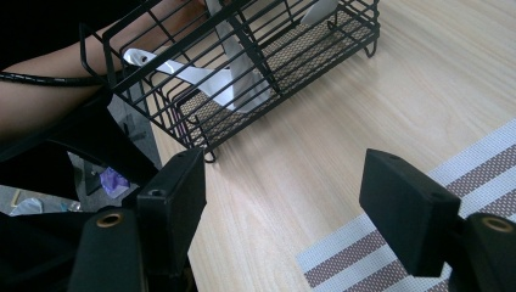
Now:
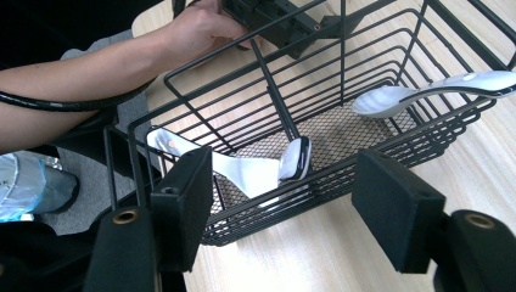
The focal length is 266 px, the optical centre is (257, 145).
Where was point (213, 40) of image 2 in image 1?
[183, 3]
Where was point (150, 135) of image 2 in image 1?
[126, 53]
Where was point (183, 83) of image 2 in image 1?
hidden
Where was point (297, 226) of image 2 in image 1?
[272, 137]
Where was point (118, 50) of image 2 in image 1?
hidden
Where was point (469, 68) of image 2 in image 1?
out of view
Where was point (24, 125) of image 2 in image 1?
[34, 102]
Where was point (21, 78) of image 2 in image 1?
[31, 63]
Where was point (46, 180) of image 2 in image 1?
hidden
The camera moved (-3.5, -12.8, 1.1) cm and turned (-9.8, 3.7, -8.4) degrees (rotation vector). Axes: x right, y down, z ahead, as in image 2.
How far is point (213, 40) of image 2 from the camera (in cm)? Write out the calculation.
Match in image 1: (183, 3)
Lens distortion: small
Without the rotation = (183, 3) rotated by (9.8, -3.7, 8.4) degrees = (182, -78)
Parallax in y = -78 - 40 = -118 px
Pixels from centre = -78 - 145 = -223 px
Depth = (focal length * move down - pixels from centre * move ahead) / parallax = (266 * (-12.8) - (-223) * 1.1) / (-118) = (-3404.8 - (-245.3)) / (-118) = -3159.5 / (-118) = 26.8 cm
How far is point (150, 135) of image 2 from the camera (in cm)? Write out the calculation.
Match in image 1: (126, 53)
Lens distortion: small
Without the rotation = (126, 53) rotated by (9.8, -3.7, 8.4) degrees = (112, -29)
Parallax in y = -29 - 135 = -164 px
Pixels from centre = -29 - 145 = -174 px
Depth = (focal length * move down - pixels from centre * move ahead) / parallax = (266 * (-12.8) - (-174) * 1.1) / (-164) = (-3404.8 - (-191.4)) / (-164) = -3213.4 / (-164) = 19.6 cm
